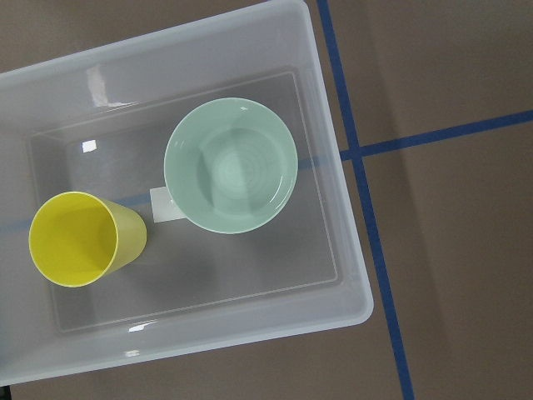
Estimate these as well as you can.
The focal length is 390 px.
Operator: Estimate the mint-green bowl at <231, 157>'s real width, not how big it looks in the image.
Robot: about 4.8 inches
